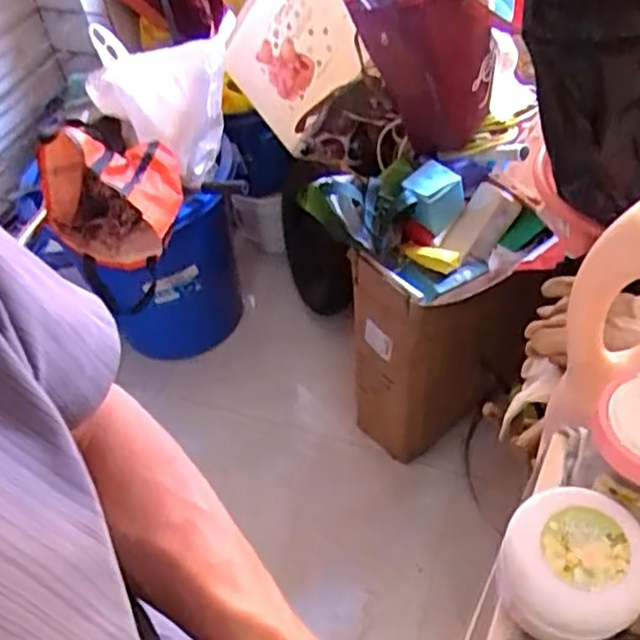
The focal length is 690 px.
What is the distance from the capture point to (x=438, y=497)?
4.984 feet

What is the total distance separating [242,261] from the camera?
1.991m

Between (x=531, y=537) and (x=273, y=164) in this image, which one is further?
(x=273, y=164)

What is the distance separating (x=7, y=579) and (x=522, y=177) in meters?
1.146

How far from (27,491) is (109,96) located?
50.25 inches

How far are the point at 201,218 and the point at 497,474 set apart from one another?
2.720ft

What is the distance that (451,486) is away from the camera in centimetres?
151.4

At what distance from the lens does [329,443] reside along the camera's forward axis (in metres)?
1.703

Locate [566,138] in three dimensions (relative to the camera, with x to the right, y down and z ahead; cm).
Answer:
(25.7, -19.0, 70.8)

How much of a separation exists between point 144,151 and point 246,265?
67.3 cm

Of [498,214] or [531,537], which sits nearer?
[531,537]

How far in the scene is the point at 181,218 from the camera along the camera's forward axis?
147.9 cm

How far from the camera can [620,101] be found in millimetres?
669

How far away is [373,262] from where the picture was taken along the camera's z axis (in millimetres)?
1248

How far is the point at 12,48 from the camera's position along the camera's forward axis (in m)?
2.058

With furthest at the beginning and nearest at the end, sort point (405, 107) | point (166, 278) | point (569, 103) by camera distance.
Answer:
point (166, 278)
point (405, 107)
point (569, 103)

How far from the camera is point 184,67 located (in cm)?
132.2

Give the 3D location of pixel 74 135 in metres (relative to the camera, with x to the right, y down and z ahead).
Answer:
(-0.437, -0.329, 1.252)

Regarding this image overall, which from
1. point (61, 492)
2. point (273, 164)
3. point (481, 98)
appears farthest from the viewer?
point (273, 164)

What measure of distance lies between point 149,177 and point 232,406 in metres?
0.661

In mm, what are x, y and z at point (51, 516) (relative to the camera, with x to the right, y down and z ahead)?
(-105, 77, 273)

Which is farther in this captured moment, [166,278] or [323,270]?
[323,270]

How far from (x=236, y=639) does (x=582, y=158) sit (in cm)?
58.6
